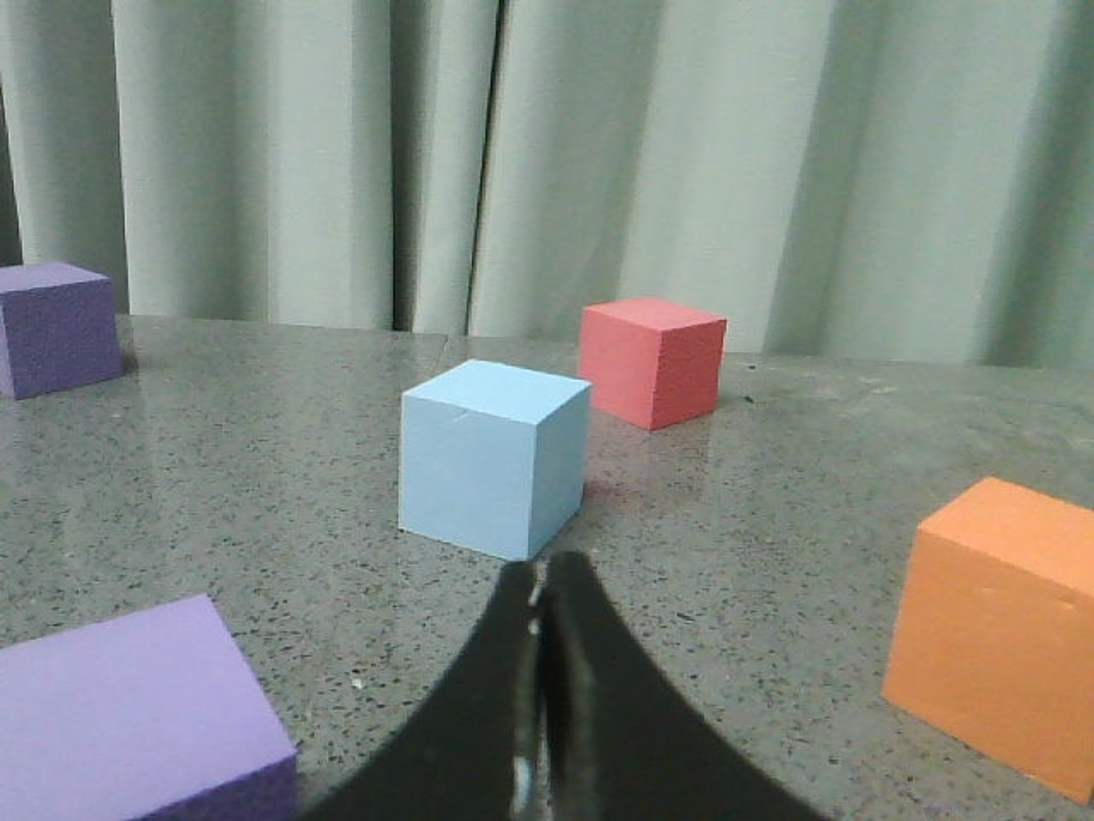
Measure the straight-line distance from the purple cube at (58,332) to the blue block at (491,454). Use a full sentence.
distance from the purple cube at (58,332) to the blue block at (491,454) is roughly 0.291 metres
